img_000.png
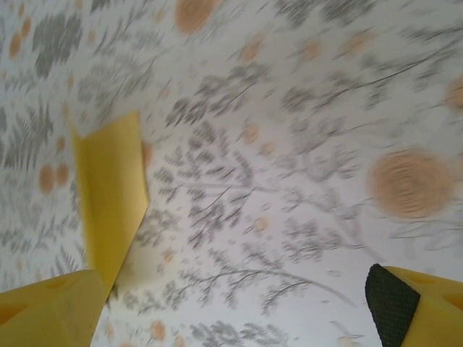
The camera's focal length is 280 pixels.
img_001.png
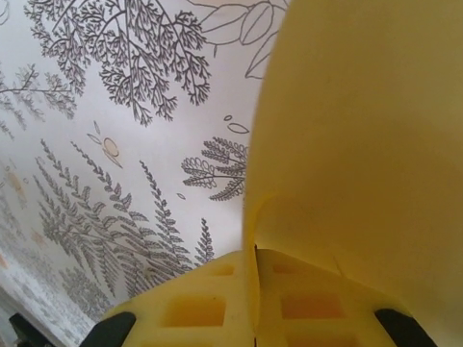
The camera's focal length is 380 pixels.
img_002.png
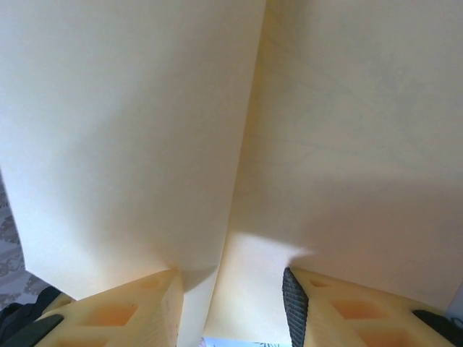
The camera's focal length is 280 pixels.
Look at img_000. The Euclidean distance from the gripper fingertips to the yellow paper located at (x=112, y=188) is 241 mm.
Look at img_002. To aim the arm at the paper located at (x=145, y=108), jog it 24 mm to the left and 56 mm up.
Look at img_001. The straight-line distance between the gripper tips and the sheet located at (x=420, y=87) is 60 mm.
